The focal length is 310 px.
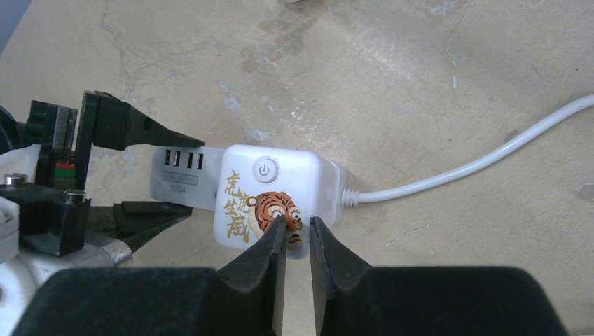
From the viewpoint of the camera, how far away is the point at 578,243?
193 mm

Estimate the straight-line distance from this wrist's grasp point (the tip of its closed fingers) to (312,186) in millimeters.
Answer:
22

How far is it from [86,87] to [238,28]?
7.18 inches

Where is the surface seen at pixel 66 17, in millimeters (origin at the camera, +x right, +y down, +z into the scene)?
(-260, -171, 331)

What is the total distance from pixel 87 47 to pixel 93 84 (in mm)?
43

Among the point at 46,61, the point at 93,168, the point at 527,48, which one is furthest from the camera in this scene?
the point at 46,61

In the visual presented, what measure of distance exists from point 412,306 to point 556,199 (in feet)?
0.746

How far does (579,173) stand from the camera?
7.66 inches

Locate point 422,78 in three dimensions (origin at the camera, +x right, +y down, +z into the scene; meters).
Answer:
(0.089, -0.070, 0.225)

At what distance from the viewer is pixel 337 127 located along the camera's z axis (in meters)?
0.241

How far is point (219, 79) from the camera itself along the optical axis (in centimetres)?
27.3

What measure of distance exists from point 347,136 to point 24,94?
374mm

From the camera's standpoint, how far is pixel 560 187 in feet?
0.646

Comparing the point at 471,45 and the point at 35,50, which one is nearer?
the point at 471,45

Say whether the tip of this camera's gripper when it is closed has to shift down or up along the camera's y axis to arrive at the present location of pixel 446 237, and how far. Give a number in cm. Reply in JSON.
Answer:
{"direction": "down", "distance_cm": 2.0}

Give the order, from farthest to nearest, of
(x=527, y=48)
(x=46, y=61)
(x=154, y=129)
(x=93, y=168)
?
1. (x=46, y=61)
2. (x=93, y=168)
3. (x=527, y=48)
4. (x=154, y=129)

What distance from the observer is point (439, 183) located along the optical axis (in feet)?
0.710

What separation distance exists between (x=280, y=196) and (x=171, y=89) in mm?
194

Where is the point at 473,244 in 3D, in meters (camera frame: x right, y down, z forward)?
(0.119, 0.050, 0.210)

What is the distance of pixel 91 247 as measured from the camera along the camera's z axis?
0.160 m

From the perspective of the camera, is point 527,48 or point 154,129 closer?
point 154,129

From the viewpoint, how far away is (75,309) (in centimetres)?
3.1

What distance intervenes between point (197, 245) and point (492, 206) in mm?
237

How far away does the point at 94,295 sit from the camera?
0.032 metres

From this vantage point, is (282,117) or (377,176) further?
(282,117)

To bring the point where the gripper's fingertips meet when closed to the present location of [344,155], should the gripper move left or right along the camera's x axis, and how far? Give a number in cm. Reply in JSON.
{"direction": "right", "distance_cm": 3.5}

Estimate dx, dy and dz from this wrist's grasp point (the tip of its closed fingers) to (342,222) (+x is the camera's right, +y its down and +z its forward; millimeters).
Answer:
(33, 13, 88)
